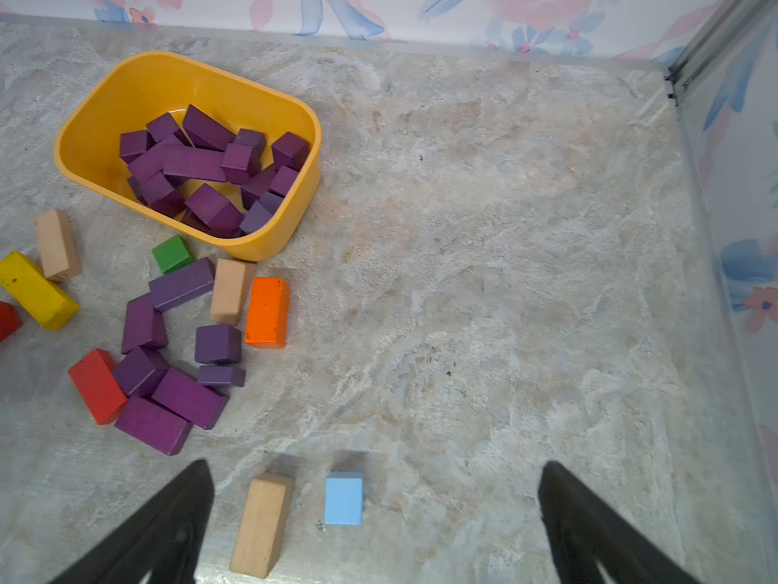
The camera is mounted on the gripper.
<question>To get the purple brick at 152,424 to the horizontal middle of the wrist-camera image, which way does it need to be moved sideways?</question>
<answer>Right</answer>
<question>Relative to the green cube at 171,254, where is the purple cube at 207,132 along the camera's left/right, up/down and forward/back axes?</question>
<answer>Right: 2.8 cm, up: 12.9 cm and forward: 1.8 cm</answer>
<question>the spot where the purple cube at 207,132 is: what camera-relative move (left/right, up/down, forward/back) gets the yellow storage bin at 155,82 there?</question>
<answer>Right: 6.4 cm, down: 5.8 cm and back: 0.8 cm</answer>
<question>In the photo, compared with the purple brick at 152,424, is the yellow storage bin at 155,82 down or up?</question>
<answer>Up</answer>
